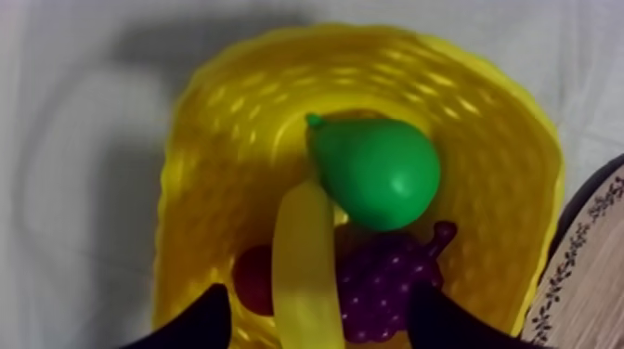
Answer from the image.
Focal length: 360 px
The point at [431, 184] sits 7.8 in from the camera.
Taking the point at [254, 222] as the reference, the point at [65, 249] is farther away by 2.1 in.
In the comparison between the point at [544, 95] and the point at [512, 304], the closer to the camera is the point at [512, 304].
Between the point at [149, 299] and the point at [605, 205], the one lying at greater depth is the point at [149, 299].
